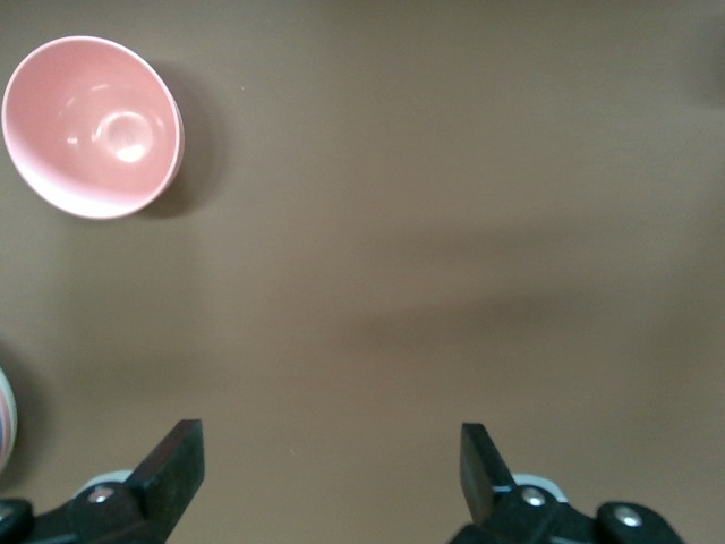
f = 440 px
**Question:** Is the point at (x=707, y=261) set back farther from the camera than the point at (x=144, y=502)? Yes or no?
**Answer:** Yes

**Question:** For this image, determine the depth of the point at (x=170, y=304). Give it in m. Digits only.
**Answer:** 0.423

**Question:** Please determine how far apart the point at (x=99, y=103) and the point at (x=495, y=23) are. Give it in m. Digits only.
**Answer:** 0.352

**Question:** need distance the point at (x=707, y=261) to the point at (x=205, y=296)
Give it in m. Digits only.
**Answer:** 0.494

**Question:** Need depth of the point at (x=495, y=23) from the camera. Give it in m. Digits only.
**Answer:** 0.383

**Question:** What depth does the camera see the point at (x=99, y=103) at? Give it in m. Digits only.
**Answer:** 0.374

